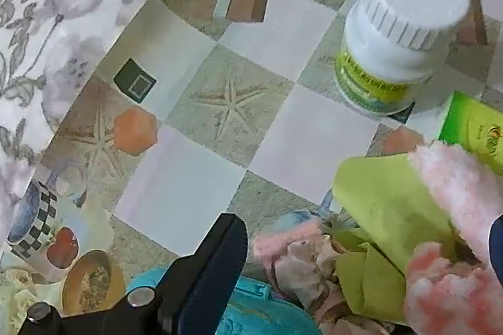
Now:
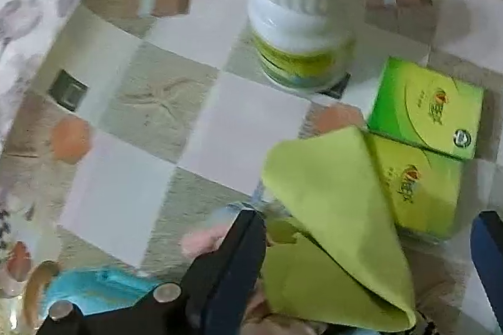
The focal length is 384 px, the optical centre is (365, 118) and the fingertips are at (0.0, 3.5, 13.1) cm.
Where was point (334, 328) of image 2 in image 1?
[401, 329]
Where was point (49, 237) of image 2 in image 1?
[101, 226]
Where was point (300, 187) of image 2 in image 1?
[370, 200]
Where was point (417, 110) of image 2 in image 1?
[476, 142]
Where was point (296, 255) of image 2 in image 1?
[366, 263]
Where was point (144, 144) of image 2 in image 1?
[213, 144]
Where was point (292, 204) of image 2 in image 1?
[362, 216]
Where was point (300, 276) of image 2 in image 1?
[374, 282]
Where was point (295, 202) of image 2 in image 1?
[365, 214]
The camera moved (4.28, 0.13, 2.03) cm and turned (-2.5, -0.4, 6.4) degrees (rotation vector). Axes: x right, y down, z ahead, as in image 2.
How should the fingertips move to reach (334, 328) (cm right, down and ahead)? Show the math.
Match in image 1: (401, 329)
Lens distortion: too large to triangulate
Depth ≈ 15.4 cm
Right of the camera ≈ -1.4 cm
Down from the camera ≈ 9.4 cm
From the fingertips = (right, down, depth) - fingertips = (-1.4, 9.4, 15.4) - (0.0, 3.5, 13.1) = (-1.4, 5.9, 2.3) cm
Between the fingers? no
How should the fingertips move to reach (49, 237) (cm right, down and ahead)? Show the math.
Match in image 1: (101, 226)
Lens distortion: too large to triangulate
Depth ≈ 16.4 cm
Right of the camera ≈ -19.0 cm
Down from the camera ≈ 7.1 cm
From the fingertips = (right, down, depth) - fingertips = (-19.0, 7.1, 16.4) - (0.0, 3.5, 13.1) = (-19.0, 3.6, 3.3) cm
Between the fingers? no
